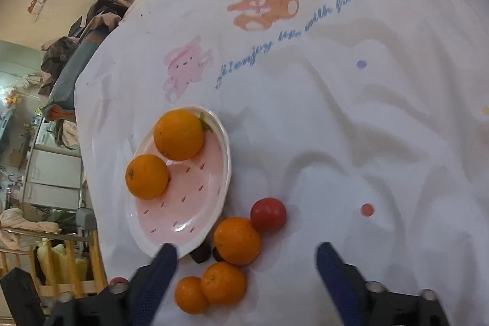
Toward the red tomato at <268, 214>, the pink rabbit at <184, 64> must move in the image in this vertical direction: down.
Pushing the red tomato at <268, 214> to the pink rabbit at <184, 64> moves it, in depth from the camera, farther
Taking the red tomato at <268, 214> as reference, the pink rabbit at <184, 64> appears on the left side in the photo.
